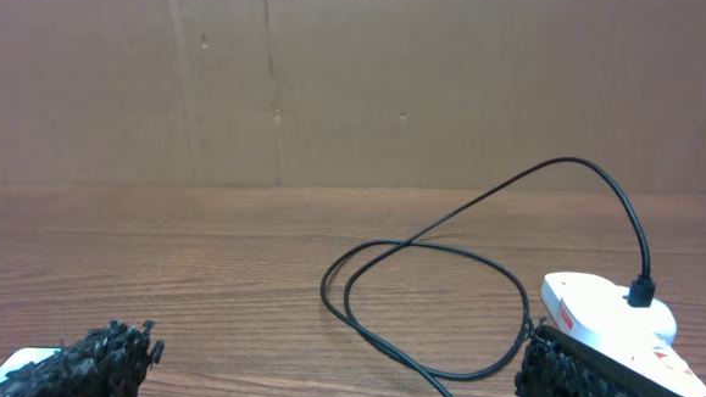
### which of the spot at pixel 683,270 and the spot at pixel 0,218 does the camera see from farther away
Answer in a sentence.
Between the spot at pixel 683,270 and the spot at pixel 0,218, the one lying at greater depth is the spot at pixel 0,218.

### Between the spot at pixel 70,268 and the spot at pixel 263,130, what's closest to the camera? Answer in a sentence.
When the spot at pixel 70,268 and the spot at pixel 263,130 are compared by distance to the camera, the closer is the spot at pixel 70,268.

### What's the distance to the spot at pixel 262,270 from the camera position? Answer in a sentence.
In camera coordinates, the spot at pixel 262,270 has a depth of 0.434 metres.

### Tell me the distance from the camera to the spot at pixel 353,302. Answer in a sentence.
The distance from the camera to the spot at pixel 353,302 is 0.385 metres.

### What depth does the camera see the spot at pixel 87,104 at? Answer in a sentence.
Along the camera's viewing axis, the spot at pixel 87,104 is 0.614 metres out.

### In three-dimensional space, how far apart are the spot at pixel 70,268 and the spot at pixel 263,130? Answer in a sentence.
The actual distance between the spot at pixel 70,268 and the spot at pixel 263,130 is close to 0.314 metres.

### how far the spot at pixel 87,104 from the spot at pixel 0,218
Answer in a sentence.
A string stretched from the spot at pixel 87,104 to the spot at pixel 0,218 would measure 0.213 metres.

